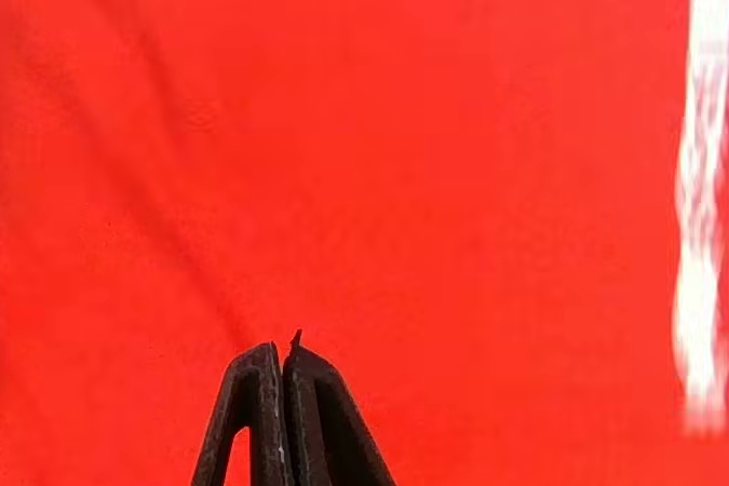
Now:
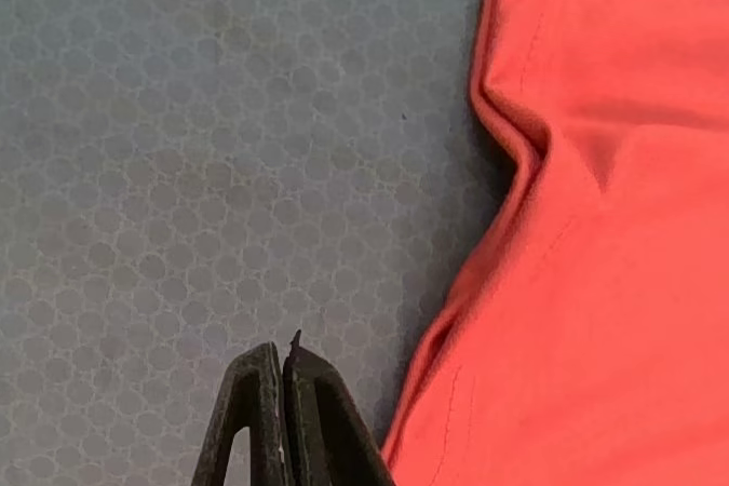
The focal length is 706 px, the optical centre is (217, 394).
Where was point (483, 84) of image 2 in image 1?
out of view
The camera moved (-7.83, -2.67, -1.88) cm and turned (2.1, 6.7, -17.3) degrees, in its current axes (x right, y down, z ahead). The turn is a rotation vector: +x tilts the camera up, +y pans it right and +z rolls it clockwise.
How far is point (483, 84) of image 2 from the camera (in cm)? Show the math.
In image 1: out of view, so can't triangulate
Depth by eye ~ 19.1 cm
